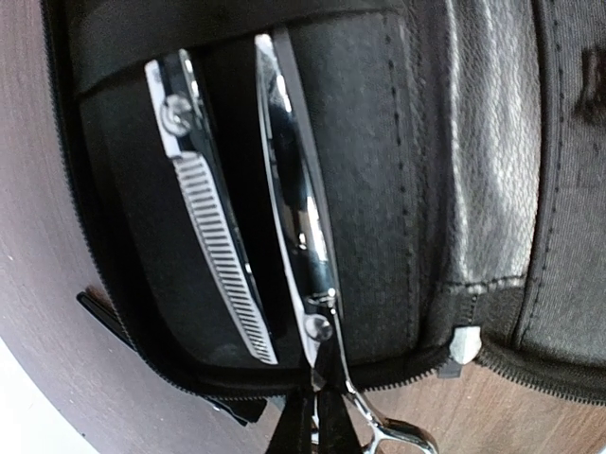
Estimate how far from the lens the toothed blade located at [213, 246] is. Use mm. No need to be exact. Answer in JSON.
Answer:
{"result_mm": 73}
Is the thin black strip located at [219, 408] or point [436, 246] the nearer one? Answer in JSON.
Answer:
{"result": "point [436, 246]"}
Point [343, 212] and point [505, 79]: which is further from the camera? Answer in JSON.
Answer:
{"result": "point [343, 212]"}
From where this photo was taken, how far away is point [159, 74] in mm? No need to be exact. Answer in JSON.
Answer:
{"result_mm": 56}
